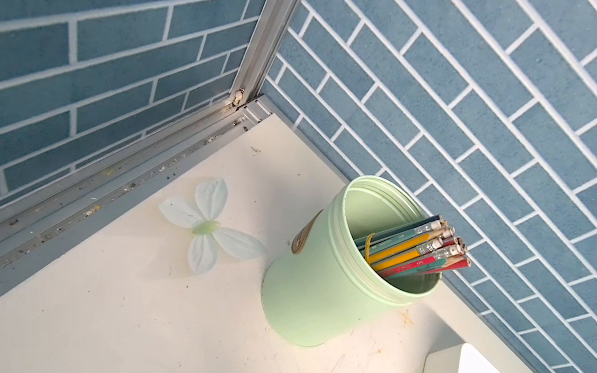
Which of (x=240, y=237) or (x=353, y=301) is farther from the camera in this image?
(x=240, y=237)

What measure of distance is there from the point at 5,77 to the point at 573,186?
1.910ft

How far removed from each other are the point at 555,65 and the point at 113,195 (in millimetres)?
499

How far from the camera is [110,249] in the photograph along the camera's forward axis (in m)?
0.303

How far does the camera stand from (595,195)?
0.370 m

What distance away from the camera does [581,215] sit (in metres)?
0.389

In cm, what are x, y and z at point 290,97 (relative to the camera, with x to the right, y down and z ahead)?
(-1.1, -13.5, 54.3)

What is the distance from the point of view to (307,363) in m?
0.326

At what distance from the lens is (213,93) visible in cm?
52.3

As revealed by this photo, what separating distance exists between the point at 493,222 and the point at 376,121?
0.767ft

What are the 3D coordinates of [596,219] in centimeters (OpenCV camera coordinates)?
(40.1, 4.2, 38.3)

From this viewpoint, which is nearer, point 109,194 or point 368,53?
point 109,194

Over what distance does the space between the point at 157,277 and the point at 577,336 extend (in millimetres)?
645

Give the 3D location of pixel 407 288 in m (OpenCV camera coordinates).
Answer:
(0.096, 0.084, 0.261)

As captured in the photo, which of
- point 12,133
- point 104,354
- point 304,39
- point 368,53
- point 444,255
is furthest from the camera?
point 304,39

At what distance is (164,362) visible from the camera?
0.271m

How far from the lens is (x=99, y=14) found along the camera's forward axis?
0.272 meters

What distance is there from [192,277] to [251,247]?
0.074 m

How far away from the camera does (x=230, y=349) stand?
0.301m

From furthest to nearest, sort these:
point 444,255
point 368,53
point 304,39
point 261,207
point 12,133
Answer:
1. point 304,39
2. point 368,53
3. point 261,207
4. point 12,133
5. point 444,255

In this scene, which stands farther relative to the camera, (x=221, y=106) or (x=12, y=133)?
(x=221, y=106)

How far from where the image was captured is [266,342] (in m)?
0.320

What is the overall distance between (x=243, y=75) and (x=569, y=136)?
46.3 cm
